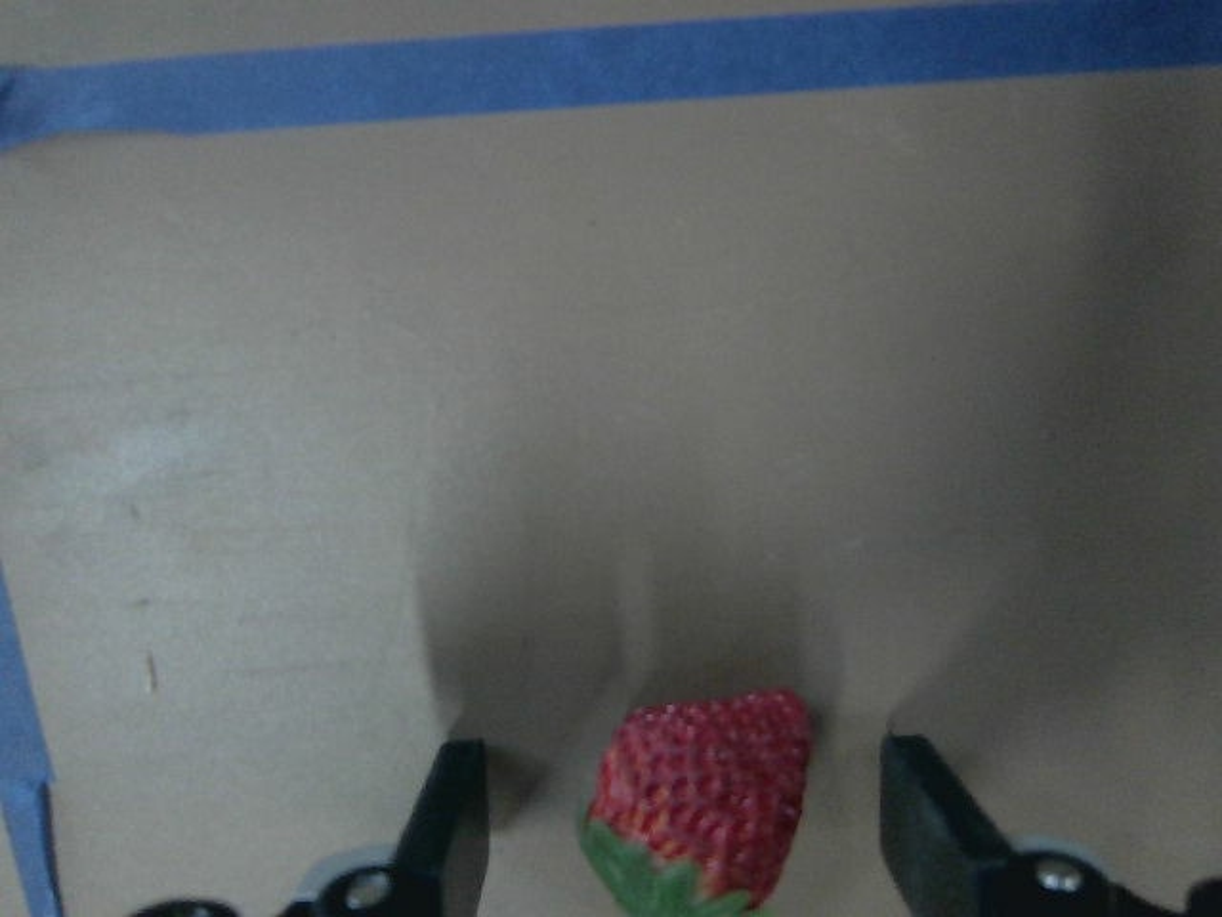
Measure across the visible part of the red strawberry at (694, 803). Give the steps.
True size ≈ 3.0 cm
Opposite edges: (592, 803), (800, 803)
Size in the image = 800 - 592 = 208 px
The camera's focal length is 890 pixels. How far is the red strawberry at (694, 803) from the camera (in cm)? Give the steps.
Depth = focal length · true size / size in the image = 890 · 3.0 / 208 = 12.8 cm
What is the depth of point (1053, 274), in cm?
13.1
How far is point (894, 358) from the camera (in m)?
0.133
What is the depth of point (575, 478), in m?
0.136
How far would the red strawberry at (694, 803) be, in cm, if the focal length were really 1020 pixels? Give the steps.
Depth = focal length · true size / size in the image = 1020 · 3.0 / 208 = 14.7 cm
